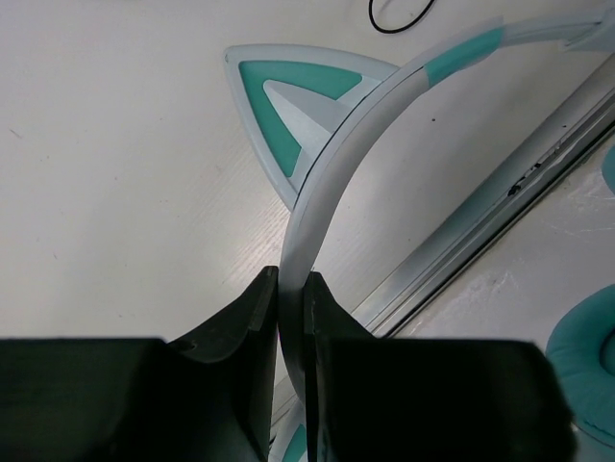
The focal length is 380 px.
camera to the teal-and-white cat ear near (288, 106) longer than camera to the spot at (73, 198)? Write 1 for yes and 0 for no. Answer: 0
Tell which is farther away: the spot at (594, 363) or the spot at (434, 188). Reply in plain English. Answer: In this photo, of the spot at (594, 363) and the spot at (434, 188), the more distant one is the spot at (434, 188).
Say which is nearer to the lens: the spot at (161, 255) or the spot at (337, 99). Reply in plain English. Answer: In this photo, of the spot at (161, 255) and the spot at (337, 99), the one closer to the camera is the spot at (337, 99).
camera to the spot at (448, 220) distance pls
Give it in m. Reply in plain English. Answer: The camera sees the spot at (448, 220) at a depth of 0.327 meters.
